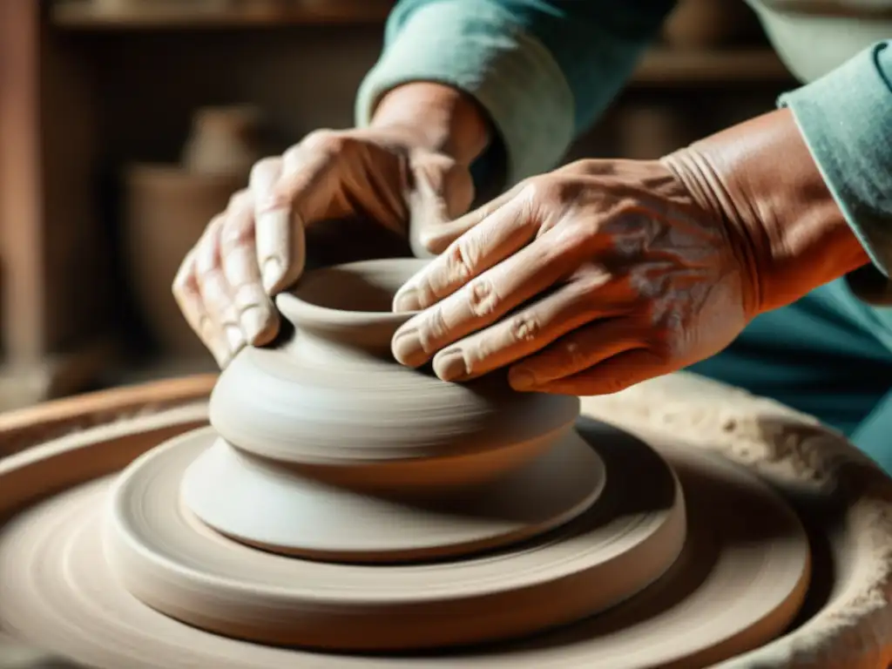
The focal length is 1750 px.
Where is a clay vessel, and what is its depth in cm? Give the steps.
Position in the image: (376, 441)
Edge pixels: (212, 408), (601, 480)
Size in the image = √((601 − 212)² + (480 − 408)²) = 396 px
Real size ≈ 16.5 cm
Distance = focal length × real size / size in the image = 1750 × 16.5 / 396 = 72.9 cm
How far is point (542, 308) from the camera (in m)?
0.727
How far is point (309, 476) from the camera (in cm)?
72.9
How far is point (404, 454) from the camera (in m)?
0.713
